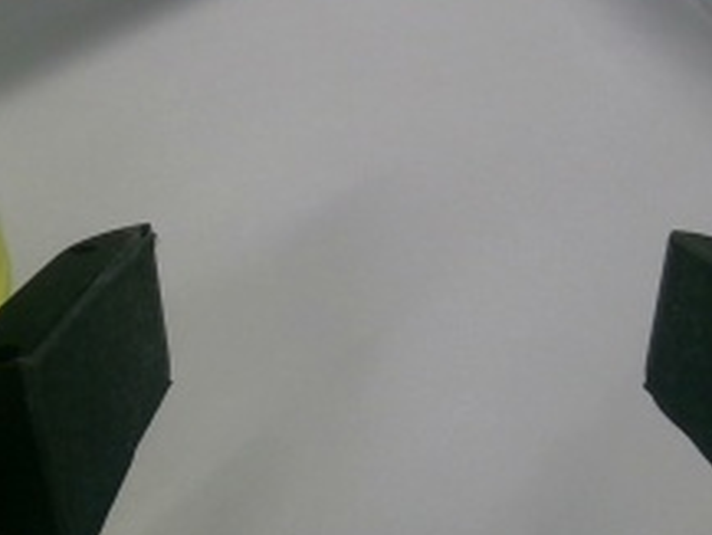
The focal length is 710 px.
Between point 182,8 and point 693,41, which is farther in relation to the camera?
point 693,41

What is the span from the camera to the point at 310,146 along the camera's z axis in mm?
210

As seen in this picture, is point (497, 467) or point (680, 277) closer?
point (680, 277)

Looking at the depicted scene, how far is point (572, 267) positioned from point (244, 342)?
101mm

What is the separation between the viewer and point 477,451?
0.602 feet

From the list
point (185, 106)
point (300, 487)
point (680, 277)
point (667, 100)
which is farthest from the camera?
point (667, 100)

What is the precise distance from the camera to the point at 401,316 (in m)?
0.194

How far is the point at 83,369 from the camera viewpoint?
0.268 ft

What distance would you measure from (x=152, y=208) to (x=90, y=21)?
0.209 feet

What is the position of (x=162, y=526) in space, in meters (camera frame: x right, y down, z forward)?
(-0.044, 0.059, 0.159)

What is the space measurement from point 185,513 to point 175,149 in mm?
97

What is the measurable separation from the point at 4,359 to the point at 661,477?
176 millimetres

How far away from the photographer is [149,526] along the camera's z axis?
0.158 m

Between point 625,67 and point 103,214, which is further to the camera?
point 625,67

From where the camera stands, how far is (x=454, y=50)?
0.238m

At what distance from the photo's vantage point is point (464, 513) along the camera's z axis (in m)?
0.176

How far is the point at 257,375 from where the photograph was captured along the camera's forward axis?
0.178 metres

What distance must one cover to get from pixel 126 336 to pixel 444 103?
6.21 inches

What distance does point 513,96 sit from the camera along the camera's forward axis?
0.236 m

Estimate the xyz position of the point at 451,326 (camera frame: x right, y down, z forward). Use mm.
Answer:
(26, 16, 196)

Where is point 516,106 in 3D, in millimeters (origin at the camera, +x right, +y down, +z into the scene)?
(53, -52, 234)

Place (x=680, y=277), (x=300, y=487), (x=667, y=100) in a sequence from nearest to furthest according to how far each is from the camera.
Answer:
(x=680, y=277) < (x=300, y=487) < (x=667, y=100)
